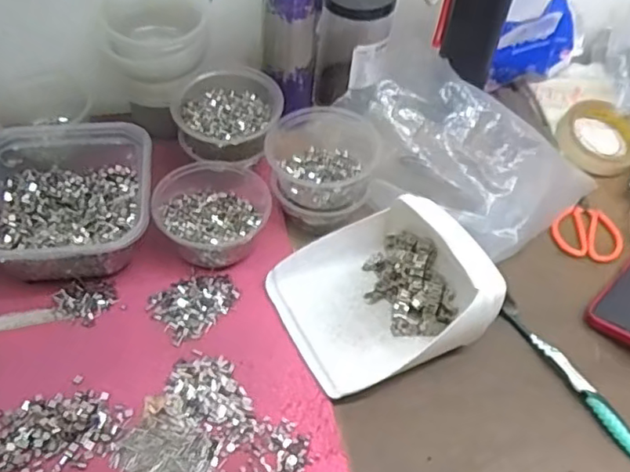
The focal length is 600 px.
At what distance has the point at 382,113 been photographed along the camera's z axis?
65.2cm

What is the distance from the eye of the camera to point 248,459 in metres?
0.47

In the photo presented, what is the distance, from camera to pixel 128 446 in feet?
1.54

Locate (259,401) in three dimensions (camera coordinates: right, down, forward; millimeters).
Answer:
(-47, 141, 506)

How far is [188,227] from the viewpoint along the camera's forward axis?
580 mm

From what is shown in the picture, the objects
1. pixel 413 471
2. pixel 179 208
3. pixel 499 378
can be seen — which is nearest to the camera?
pixel 413 471

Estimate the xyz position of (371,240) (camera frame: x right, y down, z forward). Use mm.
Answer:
(56, 5, 609)

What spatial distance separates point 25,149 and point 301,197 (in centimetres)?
29.7

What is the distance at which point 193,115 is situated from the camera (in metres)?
0.63

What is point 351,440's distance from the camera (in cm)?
49.7

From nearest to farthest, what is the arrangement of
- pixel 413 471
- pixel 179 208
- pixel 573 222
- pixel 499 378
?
pixel 413 471 < pixel 499 378 < pixel 179 208 < pixel 573 222

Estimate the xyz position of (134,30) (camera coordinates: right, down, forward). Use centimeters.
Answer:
(-19.4, -22.1, 62.9)

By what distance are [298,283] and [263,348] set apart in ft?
0.25

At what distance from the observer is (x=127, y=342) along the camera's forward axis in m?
0.53

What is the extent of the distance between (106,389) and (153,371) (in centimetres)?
4.1

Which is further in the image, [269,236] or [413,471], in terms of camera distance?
[269,236]

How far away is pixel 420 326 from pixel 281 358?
0.439 feet

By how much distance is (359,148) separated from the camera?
2.189ft

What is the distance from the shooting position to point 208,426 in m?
0.49

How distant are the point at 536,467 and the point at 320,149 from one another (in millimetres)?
367

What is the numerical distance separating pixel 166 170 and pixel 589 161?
49.0 cm

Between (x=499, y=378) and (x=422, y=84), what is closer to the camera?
(x=499, y=378)
